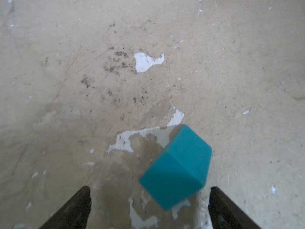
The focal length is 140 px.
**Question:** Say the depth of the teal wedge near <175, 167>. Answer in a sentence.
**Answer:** The camera depth at the teal wedge near <175, 167> is 9.0 centimetres.

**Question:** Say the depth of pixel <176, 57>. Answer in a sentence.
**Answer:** The camera depth at pixel <176, 57> is 14.1 centimetres.

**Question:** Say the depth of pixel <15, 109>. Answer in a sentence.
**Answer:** The camera depth at pixel <15, 109> is 12.2 centimetres.

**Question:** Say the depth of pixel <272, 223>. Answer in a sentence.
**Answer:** The camera depth at pixel <272, 223> is 10.6 centimetres.

